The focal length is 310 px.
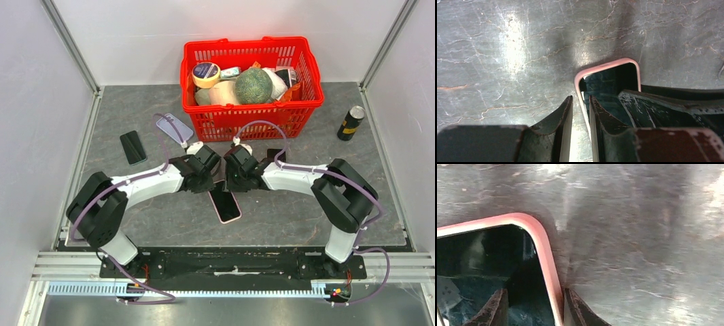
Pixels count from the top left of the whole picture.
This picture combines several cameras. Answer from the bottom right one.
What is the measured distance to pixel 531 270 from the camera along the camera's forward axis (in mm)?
144

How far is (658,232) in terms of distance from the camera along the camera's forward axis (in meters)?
0.131

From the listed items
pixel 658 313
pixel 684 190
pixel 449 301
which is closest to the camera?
pixel 684 190

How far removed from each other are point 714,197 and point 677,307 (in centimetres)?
5.0

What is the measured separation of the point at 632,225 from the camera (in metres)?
0.133

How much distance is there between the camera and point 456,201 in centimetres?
14.8

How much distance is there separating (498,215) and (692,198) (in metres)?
0.084

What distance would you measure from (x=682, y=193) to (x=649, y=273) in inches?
1.43

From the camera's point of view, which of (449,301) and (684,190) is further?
(449,301)

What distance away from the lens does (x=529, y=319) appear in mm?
154

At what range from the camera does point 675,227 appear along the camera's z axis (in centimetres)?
12.9

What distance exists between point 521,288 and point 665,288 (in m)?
0.066

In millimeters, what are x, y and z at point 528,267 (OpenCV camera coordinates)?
(-25, 11, 143)

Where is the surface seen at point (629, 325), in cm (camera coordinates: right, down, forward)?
(2.3, 3.9, 15.0)

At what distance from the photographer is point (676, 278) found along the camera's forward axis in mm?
137

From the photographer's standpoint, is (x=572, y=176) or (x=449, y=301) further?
(x=449, y=301)

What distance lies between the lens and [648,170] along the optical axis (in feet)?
0.407

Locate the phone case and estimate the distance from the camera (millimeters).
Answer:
(475,224), 146 millimeters
